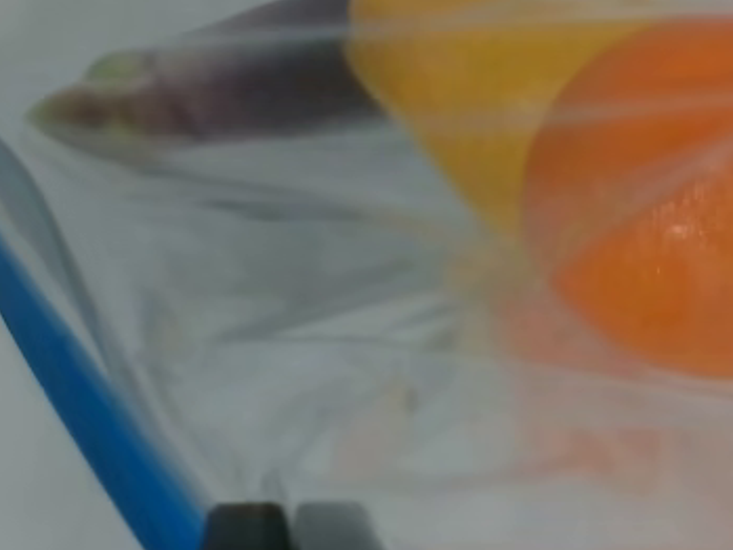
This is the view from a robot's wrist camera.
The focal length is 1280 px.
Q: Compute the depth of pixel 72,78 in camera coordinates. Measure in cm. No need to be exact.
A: Roughly 53 centimetres
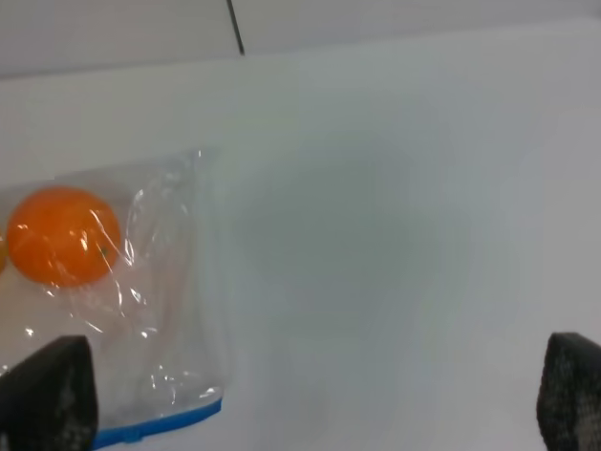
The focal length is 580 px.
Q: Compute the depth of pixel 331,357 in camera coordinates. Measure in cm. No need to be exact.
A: Roughly 36 centimetres
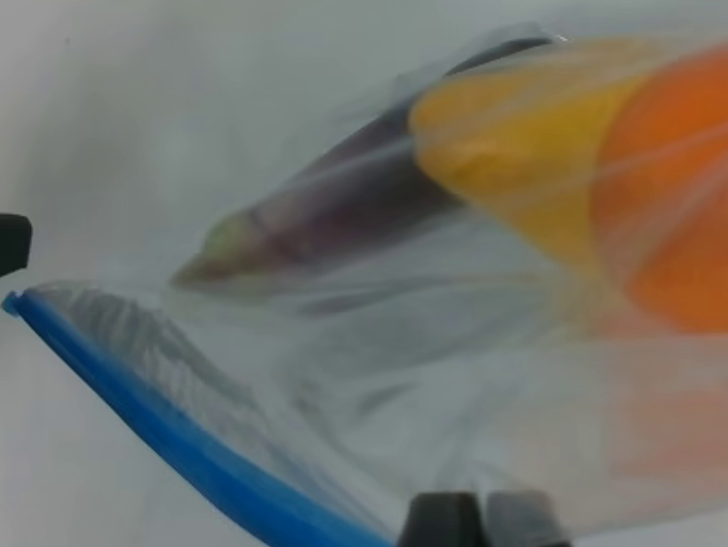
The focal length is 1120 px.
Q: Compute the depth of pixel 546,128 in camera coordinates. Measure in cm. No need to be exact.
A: Roughly 38 centimetres
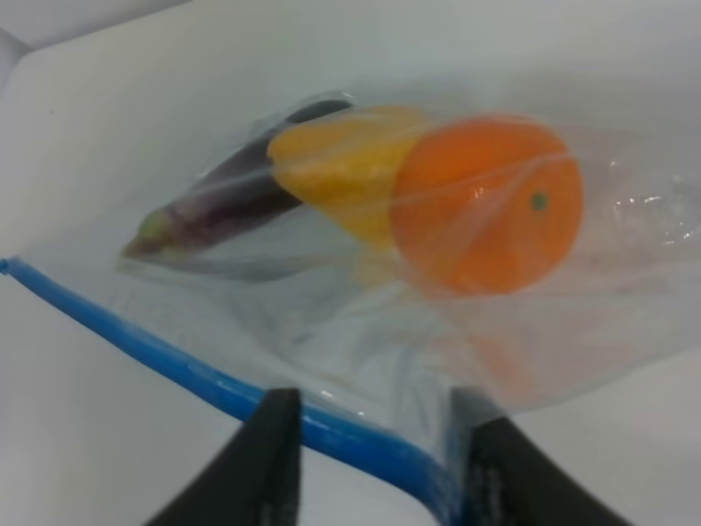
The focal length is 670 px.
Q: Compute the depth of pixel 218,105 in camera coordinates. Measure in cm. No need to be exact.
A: Roughly 49 centimetres
